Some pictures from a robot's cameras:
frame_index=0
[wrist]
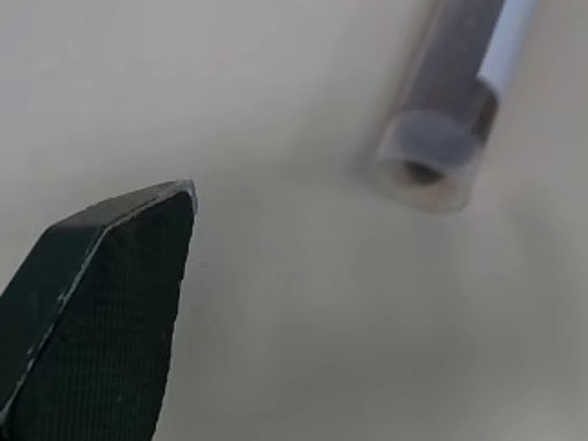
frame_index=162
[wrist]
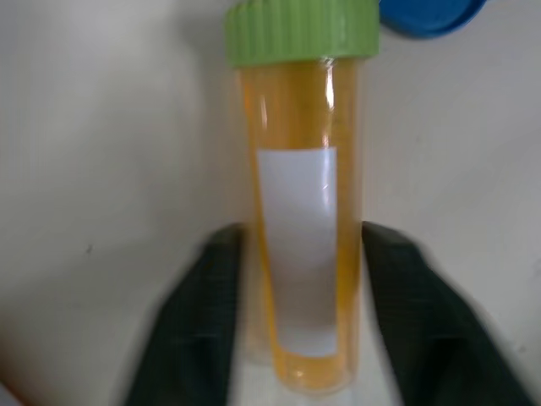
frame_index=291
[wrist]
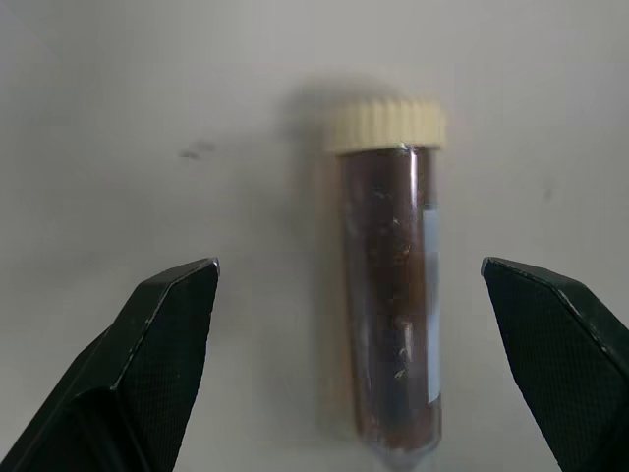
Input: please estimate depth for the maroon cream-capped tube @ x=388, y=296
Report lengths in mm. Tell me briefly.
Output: That's 114 millimetres.
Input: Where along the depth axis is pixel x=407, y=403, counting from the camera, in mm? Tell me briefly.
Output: 118 millimetres or so.
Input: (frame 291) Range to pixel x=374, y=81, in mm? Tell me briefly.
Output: Somewhere near 129 millimetres.
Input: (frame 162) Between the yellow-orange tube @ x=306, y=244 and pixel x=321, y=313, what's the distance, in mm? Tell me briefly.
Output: About 23 millimetres.
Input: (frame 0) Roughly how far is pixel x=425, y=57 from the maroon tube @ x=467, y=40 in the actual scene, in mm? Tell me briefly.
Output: approx 12 millimetres
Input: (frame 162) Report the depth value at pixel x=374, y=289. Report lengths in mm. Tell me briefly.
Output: It's 86 millimetres away.
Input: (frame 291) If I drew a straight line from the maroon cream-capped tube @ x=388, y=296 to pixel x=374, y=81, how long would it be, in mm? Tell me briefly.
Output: Roughly 71 millimetres.
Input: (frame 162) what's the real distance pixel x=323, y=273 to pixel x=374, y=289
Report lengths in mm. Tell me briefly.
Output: About 14 millimetres, straight-line.
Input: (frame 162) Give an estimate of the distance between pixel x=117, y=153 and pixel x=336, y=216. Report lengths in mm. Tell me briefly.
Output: My estimate is 65 millimetres.
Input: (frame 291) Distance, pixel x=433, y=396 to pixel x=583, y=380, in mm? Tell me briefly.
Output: Estimated: 65 millimetres.
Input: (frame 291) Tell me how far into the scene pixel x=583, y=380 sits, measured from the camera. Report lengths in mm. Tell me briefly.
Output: Estimated at 64 millimetres.
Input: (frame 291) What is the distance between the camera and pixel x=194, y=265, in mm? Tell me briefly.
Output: That's 95 millimetres.
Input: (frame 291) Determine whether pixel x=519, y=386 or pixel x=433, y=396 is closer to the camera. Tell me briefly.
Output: The closer one is pixel x=519, y=386.
